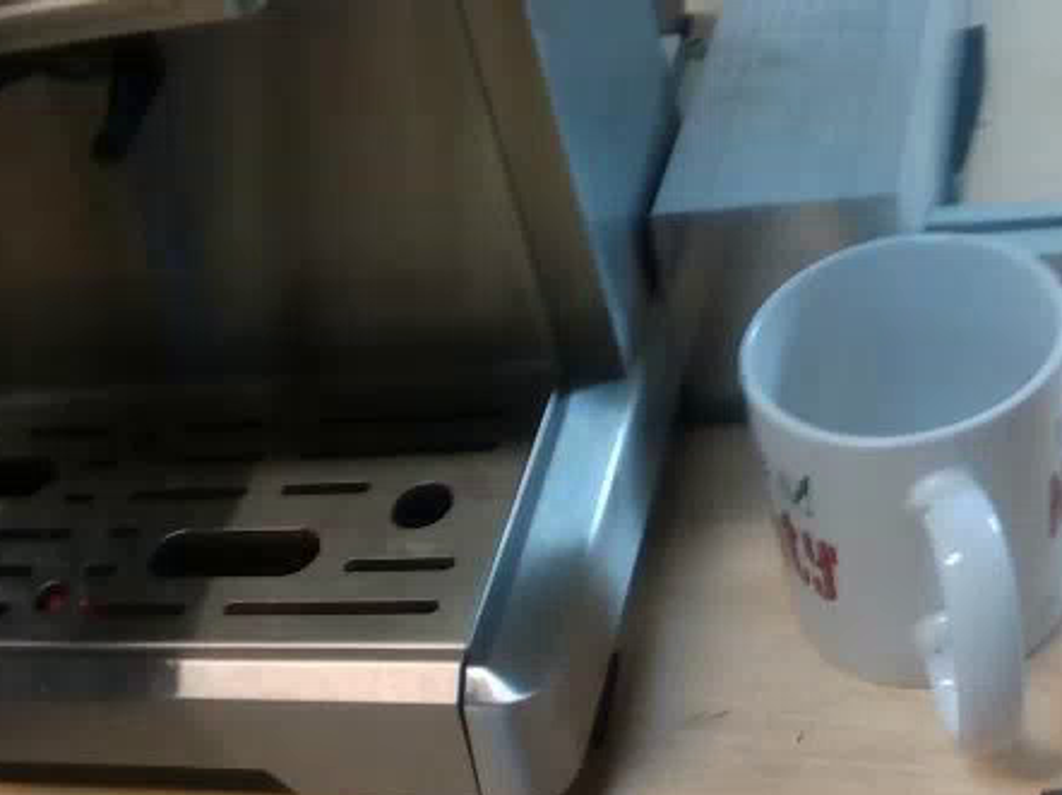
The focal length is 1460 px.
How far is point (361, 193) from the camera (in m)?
0.423
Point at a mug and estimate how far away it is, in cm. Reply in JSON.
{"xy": [921, 455], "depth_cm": 34.0}
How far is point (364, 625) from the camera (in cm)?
39.9
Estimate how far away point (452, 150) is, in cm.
40.7
